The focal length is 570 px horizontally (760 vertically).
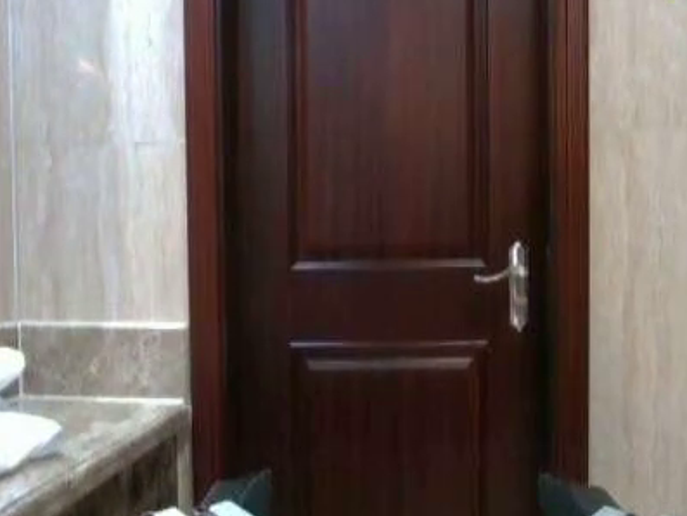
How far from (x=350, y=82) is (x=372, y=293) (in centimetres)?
35.5

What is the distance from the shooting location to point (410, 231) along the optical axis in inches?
49.25

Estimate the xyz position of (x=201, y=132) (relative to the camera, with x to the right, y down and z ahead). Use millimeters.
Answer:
(-286, -190, 1178)

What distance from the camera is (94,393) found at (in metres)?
1.185

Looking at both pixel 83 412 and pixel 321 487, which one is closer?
pixel 83 412

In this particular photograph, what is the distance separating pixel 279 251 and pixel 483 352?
1.592ft

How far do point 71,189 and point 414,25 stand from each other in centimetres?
77.9

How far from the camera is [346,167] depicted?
126.8 cm

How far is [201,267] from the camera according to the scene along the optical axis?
1173 millimetres

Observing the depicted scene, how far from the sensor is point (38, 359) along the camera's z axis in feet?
3.933

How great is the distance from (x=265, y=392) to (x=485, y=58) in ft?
2.427

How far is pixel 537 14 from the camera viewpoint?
121.9 centimetres

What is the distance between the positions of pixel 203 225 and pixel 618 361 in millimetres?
871

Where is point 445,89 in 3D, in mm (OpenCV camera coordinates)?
(228, -278, 1248)

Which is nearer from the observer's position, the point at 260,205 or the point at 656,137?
the point at 656,137

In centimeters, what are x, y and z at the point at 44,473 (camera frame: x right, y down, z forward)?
(-39.8, 21.6, 76.1)

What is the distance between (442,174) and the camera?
1.246 meters

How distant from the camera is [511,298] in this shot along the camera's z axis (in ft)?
3.991

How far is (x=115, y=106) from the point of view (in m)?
1.227

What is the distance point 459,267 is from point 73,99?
86.6 cm

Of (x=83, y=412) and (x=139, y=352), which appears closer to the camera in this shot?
(x=83, y=412)
